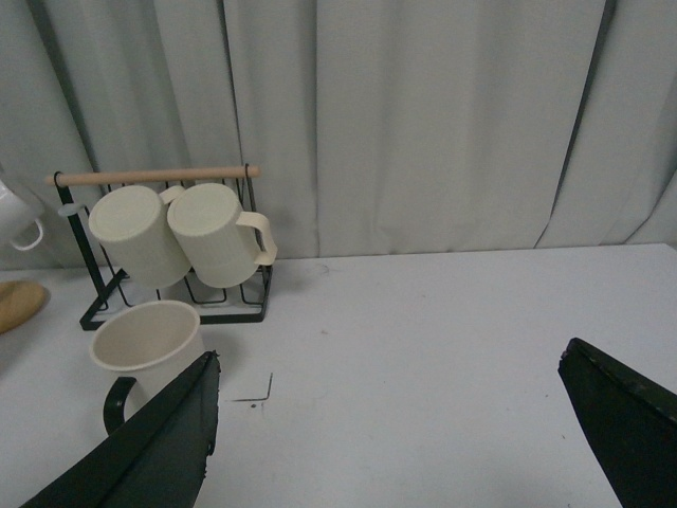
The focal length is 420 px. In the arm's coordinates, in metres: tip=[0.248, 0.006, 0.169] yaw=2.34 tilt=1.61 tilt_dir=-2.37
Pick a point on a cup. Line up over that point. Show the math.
Cup: pixel (149, 339)
Going straight down, the gripper lands: below the picture
Gap right in the picture ≈ -0.209 m
Gap up in the picture ≈ 0.260 m
Picture right, in the arm's axes = (cos(yaw), sin(yaw)) = (cos(2.34), sin(2.34)) = (-0.696, 0.718)
Picture up, in the arm's axes = (-sin(yaw), cos(yaw)) = (-0.718, -0.696)
Move = gap right × picture right + gap up × picture up = -0.209 × (-0.696, 0.718) + 0.260 × (-0.718, -0.696) = (-0.041, -0.331) m
Target = tip + move = (0.248, 0.006) + (-0.041, -0.331) = (0.207, -0.325) m
Distance to move = √((-0.041)² + (-0.331)²) = 0.334 m
Lined up already (within 0.02 m)? 0.334 ≥ 0.02, so no
